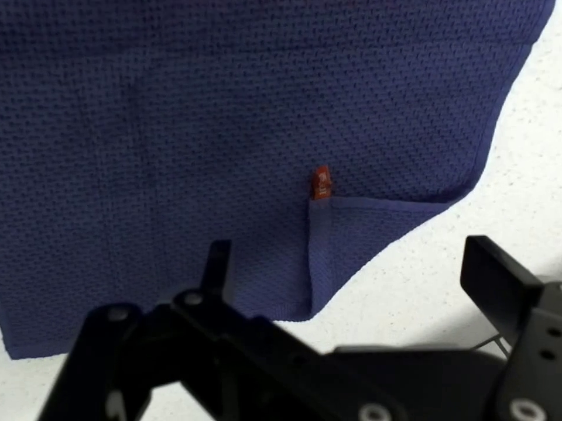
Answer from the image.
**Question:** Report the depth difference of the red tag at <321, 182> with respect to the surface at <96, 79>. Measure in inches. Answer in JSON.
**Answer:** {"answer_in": 2.8}

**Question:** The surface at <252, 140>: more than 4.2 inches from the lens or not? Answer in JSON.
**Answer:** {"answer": true}

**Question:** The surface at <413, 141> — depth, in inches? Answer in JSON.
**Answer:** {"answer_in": 10.7}

